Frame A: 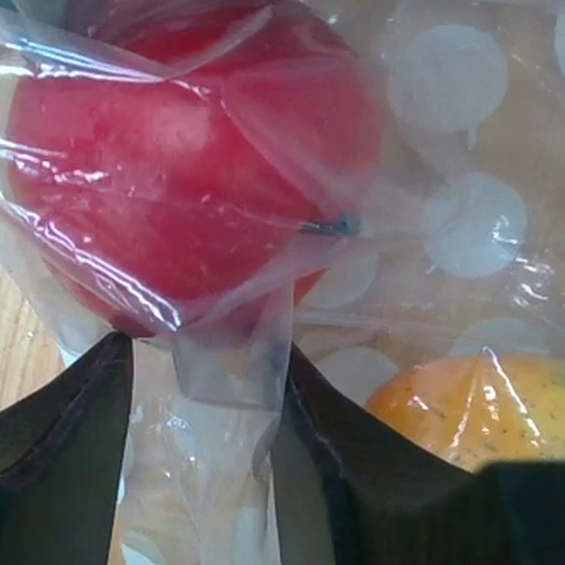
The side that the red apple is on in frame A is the left.
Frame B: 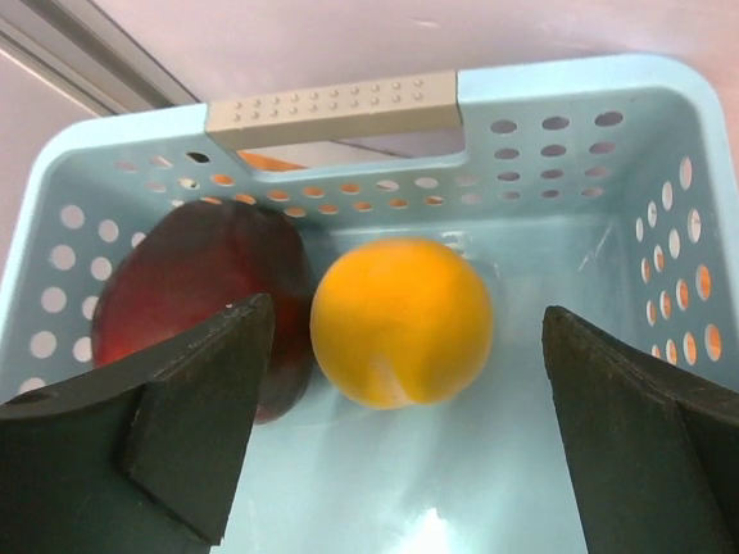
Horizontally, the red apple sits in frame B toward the left.
